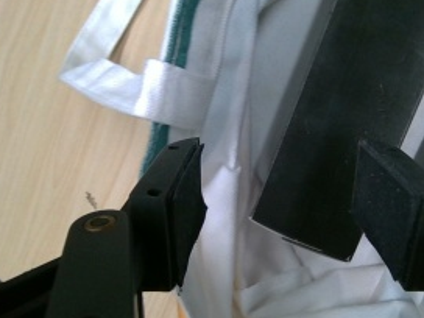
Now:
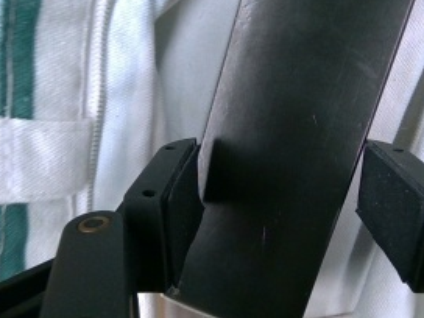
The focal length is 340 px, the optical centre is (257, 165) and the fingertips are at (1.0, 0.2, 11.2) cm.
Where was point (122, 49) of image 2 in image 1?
[236, 32]
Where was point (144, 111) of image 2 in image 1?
[244, 79]
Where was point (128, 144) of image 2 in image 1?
[231, 101]
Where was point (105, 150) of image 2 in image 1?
[213, 104]
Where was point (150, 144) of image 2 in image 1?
[245, 105]
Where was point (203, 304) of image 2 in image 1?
[277, 223]
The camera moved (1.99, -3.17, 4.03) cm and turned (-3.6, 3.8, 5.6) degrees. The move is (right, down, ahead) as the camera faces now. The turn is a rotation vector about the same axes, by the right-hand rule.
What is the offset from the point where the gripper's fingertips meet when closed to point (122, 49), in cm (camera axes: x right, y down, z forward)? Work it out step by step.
In image 1: (236, 32)
Lens distortion: small
Corrected for the turn = (236, 32) rotated by (3.6, -3.8, -5.6) degrees = (198, 10)
Disparity in x = 198 − 122 = 76 px
Pixels from centre = 198 − 257 = -59 px
Depth = (focal length × move right − pixels from centre × move ahead) / disparity = (340 × 1.99 − (-59) × 4.03) / 76 = (676.6 − (-237.77)) / 76 = 914.37 / 76 = 12.0 cm
Right of the camera = (x − centre x) × depth / focal length = (122 − 257) × 12.0 / 340 = -4.8 cm
Down from the camera = (y − centre y) × depth / focal length = (49 − 165) × 12.0 / 340 = -4.1 cm
From the fingertips = (right, down, depth) − fingertips = (-4.8, -4.1, 12.0) − (1.0, 0.2, 11.2) = (-5.8, -4.3, 0.8) cm
Between the fingers? no
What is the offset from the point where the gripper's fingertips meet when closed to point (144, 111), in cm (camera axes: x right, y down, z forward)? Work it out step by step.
In image 1: (244, 79)
Lens distortion: small
Corrected for the turn = (244, 79) rotated by (3.6, -3.8, -5.6) degrees = (211, 58)
Disparity in x = 211 − 144 = 67 px
Pixels from centre = 211 − 257 = -46 px
Depth = (focal length × move right − pixels from centre × move ahead) / disparity = (340 × 1.99 − (-46) × 4.03) / 67 = (676.6 − (-185.38)) / 67 = 861.98 / 67 = 12.9 cm
Right of the camera = (x − centre x) × depth / focal length = (144 − 257) × 12.9 / 340 = -4.3 cm
Down from the camera = (y − centre y) × depth / focal length = (111 − 165) × 12.9 / 340 = -2.0 cm
From the fingertips = (right, down, depth) − fingertips = (-4.3, -2.0, 12.9) − (1.0, 0.2, 11.2) = (-5.3, -2.2, 1.7) cm
Between the fingers? no
